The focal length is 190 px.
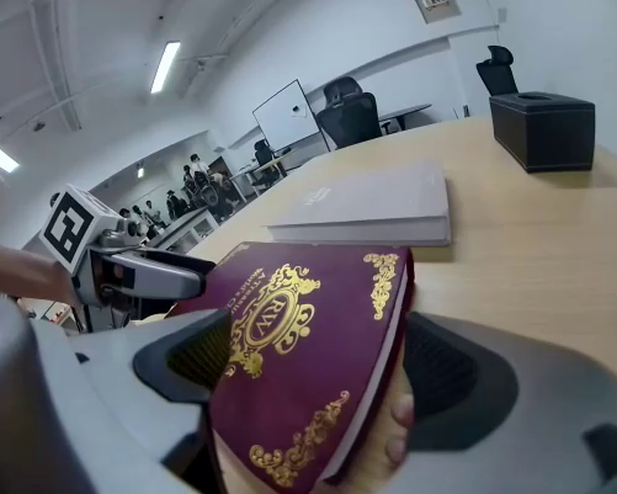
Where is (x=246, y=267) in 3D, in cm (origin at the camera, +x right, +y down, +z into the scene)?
(-6.6, 2.3, 19.6)

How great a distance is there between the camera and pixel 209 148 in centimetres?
437.2

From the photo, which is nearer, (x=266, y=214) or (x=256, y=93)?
(x=266, y=214)

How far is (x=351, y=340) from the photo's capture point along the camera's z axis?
3.59 inches

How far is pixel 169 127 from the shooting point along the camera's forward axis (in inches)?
122.31

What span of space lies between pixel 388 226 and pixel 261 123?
375.3 cm

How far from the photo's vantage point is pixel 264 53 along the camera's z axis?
2082mm

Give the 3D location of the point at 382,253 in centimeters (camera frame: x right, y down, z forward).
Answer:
(5.4, 0.5, 13.0)

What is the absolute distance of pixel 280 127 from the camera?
286.9cm

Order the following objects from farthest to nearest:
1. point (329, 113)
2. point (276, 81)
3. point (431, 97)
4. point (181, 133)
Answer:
point (181, 133) > point (276, 81) > point (431, 97) > point (329, 113)

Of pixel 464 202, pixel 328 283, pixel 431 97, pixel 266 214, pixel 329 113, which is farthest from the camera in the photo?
pixel 431 97

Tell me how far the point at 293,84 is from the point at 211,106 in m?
2.614

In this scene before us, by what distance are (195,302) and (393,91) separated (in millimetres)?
2996

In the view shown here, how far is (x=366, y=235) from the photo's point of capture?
0.208 metres

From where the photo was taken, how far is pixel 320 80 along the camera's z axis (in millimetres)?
2121

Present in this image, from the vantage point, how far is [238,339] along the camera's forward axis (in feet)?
0.408

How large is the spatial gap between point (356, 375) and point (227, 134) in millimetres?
5096

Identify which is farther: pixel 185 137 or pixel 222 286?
pixel 185 137

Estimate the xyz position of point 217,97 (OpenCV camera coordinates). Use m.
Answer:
(-2.108, -3.289, 3.148)

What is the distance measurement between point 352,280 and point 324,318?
0.032 m

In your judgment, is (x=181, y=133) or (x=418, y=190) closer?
(x=418, y=190)

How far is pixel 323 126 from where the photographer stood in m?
1.369

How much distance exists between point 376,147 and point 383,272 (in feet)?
2.088
